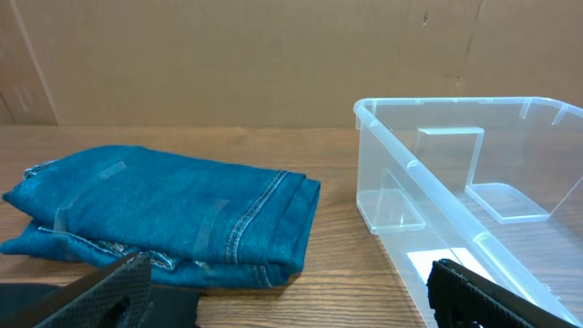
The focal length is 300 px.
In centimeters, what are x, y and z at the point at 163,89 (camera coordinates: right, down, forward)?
(-25.4, -14.8, 58.1)

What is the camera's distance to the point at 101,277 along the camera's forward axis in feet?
0.239

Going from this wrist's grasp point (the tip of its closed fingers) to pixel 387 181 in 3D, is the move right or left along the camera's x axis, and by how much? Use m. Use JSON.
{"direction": "right", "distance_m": 0.092}

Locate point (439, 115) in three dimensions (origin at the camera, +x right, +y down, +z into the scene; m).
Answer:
(0.187, -0.063, 0.375)

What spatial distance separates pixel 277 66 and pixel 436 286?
0.535 m

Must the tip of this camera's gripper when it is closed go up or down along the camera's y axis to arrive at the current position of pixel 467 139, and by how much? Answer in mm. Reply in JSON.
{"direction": "up", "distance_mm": 66}

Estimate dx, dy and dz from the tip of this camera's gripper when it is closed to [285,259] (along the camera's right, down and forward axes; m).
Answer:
(-0.005, 0.045, 0.151)

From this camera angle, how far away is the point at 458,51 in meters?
0.575

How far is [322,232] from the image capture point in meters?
0.350

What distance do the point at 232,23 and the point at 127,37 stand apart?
19.3cm

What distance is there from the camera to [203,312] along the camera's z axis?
260 millimetres

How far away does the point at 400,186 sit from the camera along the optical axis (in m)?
0.251

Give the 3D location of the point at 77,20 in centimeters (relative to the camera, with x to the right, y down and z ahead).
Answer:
(-37.8, -25.4, 51.5)

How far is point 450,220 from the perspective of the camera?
0.590ft

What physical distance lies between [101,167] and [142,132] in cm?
26.8

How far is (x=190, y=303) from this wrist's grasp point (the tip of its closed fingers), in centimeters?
17.5

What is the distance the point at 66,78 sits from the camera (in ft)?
1.846

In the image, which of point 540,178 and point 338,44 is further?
point 338,44

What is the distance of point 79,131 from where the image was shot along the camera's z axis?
0.581m

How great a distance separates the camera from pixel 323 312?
0.262 metres

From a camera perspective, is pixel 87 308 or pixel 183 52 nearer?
pixel 87 308

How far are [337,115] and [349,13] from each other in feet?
0.633

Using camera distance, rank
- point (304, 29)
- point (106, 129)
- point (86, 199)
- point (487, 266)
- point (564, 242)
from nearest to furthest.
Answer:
point (487, 266) < point (86, 199) < point (564, 242) < point (304, 29) < point (106, 129)

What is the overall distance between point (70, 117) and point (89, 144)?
0.397 ft

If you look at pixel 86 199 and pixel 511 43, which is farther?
pixel 511 43

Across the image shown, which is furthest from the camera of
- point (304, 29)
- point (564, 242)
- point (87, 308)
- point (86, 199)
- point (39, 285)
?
point (304, 29)

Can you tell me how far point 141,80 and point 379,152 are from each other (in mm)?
494
